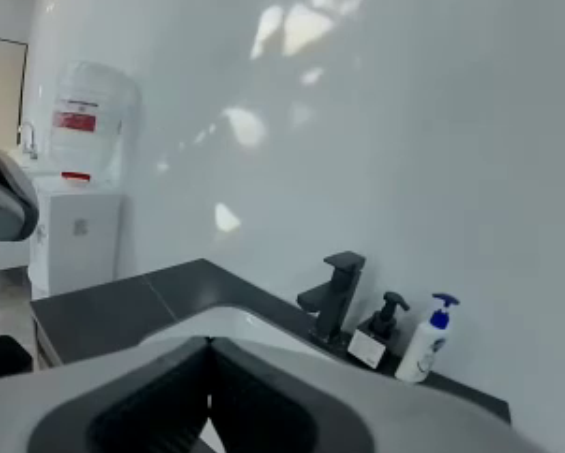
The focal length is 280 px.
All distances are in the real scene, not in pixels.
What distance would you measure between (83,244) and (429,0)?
4.069ft

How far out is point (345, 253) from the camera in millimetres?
556

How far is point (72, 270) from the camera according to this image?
87.1 centimetres

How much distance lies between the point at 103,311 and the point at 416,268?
1.967 feet

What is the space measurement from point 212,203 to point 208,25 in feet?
1.78

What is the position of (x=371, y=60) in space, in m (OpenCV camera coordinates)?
(0.196, -0.331, 0.532)

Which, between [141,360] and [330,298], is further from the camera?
[330,298]

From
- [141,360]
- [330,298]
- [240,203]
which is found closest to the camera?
[141,360]

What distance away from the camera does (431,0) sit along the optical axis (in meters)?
0.45

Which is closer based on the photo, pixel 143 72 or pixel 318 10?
pixel 318 10

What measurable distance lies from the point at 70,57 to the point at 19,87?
145.5 centimetres

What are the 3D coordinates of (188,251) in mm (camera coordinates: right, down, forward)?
(-291, 83, 847)

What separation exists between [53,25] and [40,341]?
2322 mm

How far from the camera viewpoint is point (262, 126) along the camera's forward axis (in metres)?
0.67

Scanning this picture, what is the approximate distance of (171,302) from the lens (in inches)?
21.83

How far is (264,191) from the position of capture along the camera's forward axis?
69.1cm

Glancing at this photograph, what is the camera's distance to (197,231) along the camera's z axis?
0.82 metres

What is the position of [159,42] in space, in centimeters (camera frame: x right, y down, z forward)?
(-40.7, -65.5, 80.6)

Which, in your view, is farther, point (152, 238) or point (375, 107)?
point (152, 238)

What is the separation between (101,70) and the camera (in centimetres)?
76.1

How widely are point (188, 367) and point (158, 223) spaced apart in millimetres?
906

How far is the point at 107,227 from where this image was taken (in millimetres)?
953

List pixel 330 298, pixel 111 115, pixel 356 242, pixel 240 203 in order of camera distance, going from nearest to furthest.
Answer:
pixel 330 298, pixel 356 242, pixel 240 203, pixel 111 115
